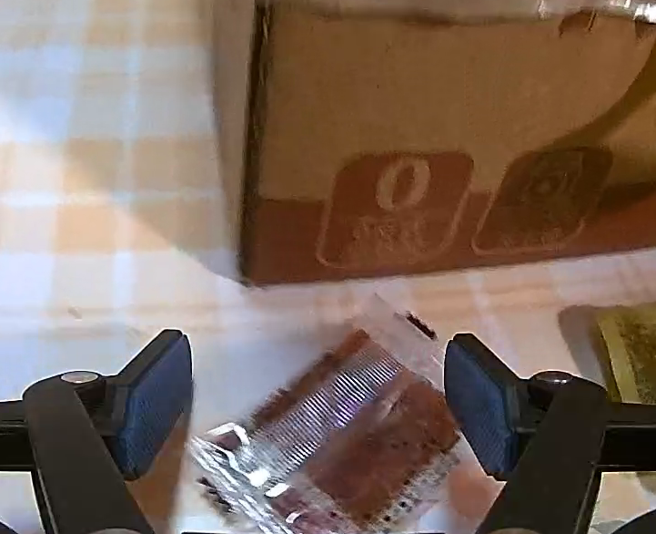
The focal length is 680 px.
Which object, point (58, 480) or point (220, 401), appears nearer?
point (58, 480)

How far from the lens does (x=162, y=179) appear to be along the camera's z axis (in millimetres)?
211

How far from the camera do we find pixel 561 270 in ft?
0.692

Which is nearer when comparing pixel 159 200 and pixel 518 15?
pixel 518 15

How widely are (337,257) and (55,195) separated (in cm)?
9.1

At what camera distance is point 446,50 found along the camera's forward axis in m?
0.133

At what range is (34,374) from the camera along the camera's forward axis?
0.164 m

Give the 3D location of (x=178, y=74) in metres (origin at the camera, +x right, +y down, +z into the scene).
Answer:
(-0.056, -0.071, 0.244)

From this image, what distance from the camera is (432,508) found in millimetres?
159

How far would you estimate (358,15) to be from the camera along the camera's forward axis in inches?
4.81

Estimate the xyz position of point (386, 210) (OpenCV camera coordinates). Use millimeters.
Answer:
(15, -14, 172)

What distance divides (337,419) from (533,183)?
0.080 m

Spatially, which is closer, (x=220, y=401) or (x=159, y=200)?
(x=220, y=401)

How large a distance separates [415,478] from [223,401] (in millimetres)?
52

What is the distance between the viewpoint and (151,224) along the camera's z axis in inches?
7.86

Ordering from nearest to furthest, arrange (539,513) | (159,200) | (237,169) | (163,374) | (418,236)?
(539,513) → (163,374) → (237,169) → (418,236) → (159,200)

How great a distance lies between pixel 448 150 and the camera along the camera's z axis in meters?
0.158

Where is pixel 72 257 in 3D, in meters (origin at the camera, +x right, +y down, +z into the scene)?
(-0.074, -0.002, 0.188)

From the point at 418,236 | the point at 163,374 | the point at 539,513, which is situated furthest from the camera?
the point at 418,236

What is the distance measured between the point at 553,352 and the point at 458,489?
0.176 feet

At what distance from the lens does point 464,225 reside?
18.3cm

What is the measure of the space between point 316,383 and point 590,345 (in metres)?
0.085
